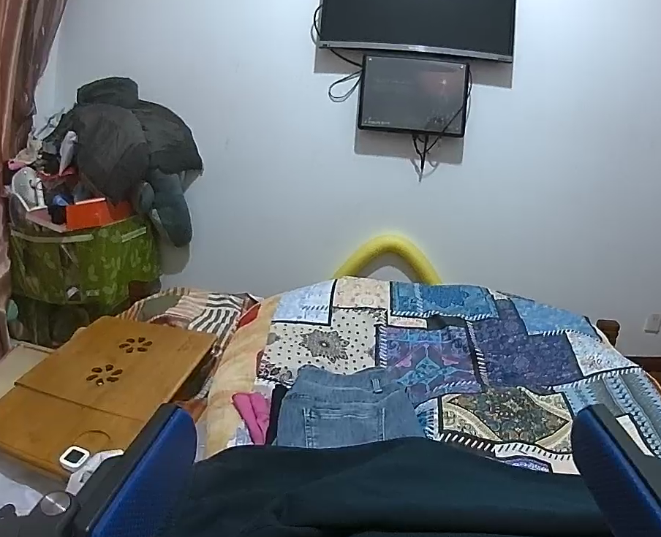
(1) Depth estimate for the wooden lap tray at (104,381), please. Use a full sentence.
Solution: The distance between the lens and the wooden lap tray at (104,381) is 76 centimetres.
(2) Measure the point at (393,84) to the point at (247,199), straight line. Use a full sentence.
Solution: The actual distance between the point at (393,84) and the point at (247,199) is close to 73 centimetres.
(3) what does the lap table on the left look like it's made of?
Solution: It looks like it's made of wood.
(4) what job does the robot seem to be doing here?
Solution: folding or sorting clothes on the bed
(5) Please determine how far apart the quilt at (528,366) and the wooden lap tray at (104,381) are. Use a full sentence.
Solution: Measured point to point, the quilt at (528,366) and the wooden lap tray at (104,381) are 82 centimetres apart.
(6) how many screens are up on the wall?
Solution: two
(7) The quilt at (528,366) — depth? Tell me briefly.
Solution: The camera depth at the quilt at (528,366) is 80 centimetres.
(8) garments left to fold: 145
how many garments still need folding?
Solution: There are 145 garments left to fold.
